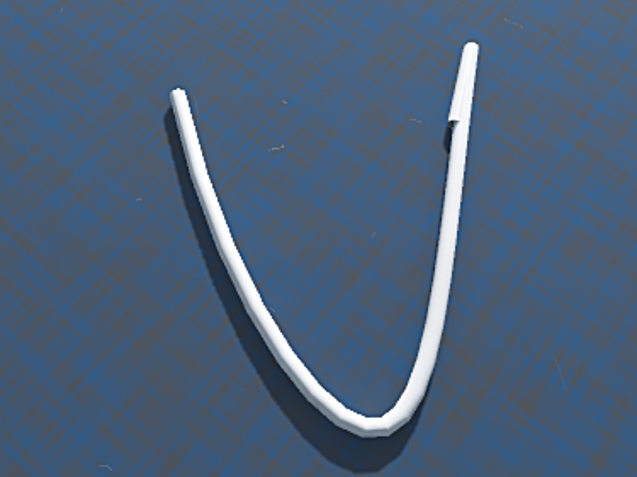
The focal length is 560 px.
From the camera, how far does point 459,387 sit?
0.642 ft

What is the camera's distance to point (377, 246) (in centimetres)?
21.8

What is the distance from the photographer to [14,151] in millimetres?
233

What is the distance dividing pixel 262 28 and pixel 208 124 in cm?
5.8

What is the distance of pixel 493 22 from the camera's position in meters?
0.267

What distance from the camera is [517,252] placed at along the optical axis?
0.715 ft

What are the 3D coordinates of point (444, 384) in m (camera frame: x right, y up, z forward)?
(0.045, -0.052, 0.196)

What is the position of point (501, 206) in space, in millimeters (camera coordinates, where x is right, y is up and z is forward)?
(75, 13, 226)

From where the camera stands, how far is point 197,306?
0.207 metres

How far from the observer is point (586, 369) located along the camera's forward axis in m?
0.199

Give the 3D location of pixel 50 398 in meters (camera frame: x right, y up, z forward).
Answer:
(-0.093, -0.055, 0.192)

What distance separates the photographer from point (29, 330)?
202mm

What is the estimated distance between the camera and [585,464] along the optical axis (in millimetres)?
186

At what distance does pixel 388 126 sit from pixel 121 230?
0.387ft
